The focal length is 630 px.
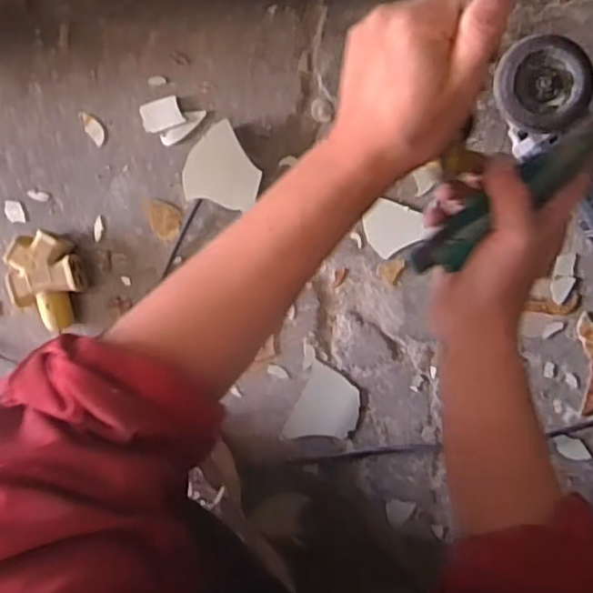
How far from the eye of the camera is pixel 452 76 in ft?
1.04

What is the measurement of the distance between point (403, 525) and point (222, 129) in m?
0.49

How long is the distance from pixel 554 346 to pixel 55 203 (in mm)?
605

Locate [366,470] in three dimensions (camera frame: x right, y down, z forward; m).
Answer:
(0.081, 0.201, 0.724)

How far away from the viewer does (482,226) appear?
39.7 centimetres

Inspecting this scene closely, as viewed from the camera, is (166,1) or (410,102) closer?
(410,102)

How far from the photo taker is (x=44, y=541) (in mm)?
270

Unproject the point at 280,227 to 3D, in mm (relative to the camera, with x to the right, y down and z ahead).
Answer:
(-9, -37, 342)

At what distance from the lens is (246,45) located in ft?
2.37

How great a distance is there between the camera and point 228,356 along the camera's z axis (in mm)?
355

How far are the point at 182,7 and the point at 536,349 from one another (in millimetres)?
561

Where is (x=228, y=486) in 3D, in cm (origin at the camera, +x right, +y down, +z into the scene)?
(-7.5, 21.1, 69.7)

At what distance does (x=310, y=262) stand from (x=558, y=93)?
0.37 metres

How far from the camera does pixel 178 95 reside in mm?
733

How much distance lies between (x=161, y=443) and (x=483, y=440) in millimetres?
199

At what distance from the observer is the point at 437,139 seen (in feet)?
1.11

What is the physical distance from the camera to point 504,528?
1.306 ft

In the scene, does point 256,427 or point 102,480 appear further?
point 256,427

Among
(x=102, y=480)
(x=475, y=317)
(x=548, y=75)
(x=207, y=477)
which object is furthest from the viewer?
(x=207, y=477)

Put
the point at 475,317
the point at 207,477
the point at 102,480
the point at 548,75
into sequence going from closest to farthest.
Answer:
the point at 102,480
the point at 475,317
the point at 548,75
the point at 207,477

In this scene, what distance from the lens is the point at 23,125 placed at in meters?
0.77

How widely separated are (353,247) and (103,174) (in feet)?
1.02
